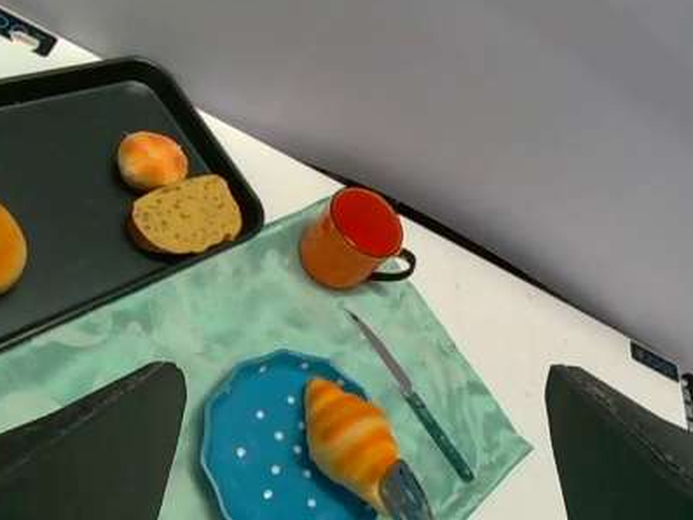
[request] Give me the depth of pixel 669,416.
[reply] 98.4 centimeters
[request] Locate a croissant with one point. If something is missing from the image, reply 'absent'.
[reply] 344,433
